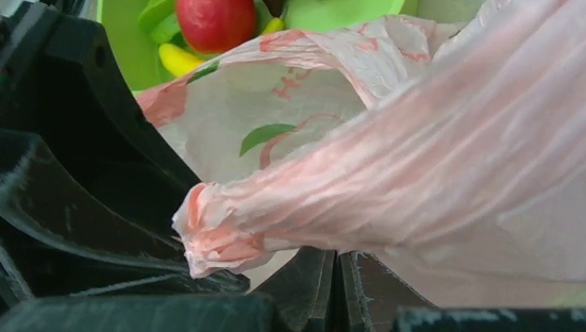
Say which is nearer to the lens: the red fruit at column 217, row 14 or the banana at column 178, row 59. The red fruit
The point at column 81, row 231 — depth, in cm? 14 cm
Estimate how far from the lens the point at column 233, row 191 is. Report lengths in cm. 13 cm
